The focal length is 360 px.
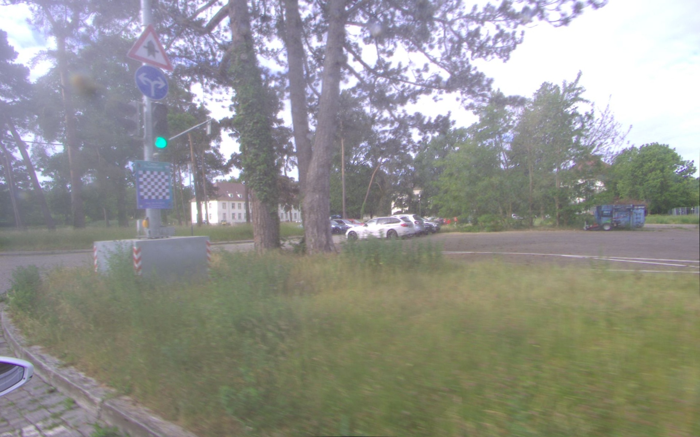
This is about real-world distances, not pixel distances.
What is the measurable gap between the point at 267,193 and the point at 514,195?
68.2ft

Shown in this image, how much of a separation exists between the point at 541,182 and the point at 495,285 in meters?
22.1

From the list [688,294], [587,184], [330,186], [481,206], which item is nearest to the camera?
[688,294]

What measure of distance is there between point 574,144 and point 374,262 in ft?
74.3

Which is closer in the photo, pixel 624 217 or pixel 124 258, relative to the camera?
pixel 124 258

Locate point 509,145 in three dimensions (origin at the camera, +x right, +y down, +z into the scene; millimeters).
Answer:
(11334, -5469, 25545)

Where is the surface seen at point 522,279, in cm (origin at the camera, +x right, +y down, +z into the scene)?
(285, 86, 592)

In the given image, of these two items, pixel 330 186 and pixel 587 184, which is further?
pixel 587 184

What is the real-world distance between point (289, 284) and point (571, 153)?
2348cm

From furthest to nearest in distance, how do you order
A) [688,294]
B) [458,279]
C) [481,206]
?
[481,206]
[458,279]
[688,294]

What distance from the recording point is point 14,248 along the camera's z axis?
20791 millimetres

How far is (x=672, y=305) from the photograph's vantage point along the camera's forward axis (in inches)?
159

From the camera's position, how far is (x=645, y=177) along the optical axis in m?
60.0

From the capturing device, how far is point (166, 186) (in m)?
6.82

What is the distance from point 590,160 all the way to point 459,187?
8704mm

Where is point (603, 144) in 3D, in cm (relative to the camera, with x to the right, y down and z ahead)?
(1811, -552, 2556)

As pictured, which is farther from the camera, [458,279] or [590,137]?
[590,137]

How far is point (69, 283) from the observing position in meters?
6.07

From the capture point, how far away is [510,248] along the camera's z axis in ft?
39.5

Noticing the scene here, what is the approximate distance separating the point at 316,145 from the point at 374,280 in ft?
16.1

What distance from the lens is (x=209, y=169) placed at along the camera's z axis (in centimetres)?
7223

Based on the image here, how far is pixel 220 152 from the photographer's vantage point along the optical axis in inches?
2417

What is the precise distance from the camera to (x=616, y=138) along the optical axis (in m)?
23.0
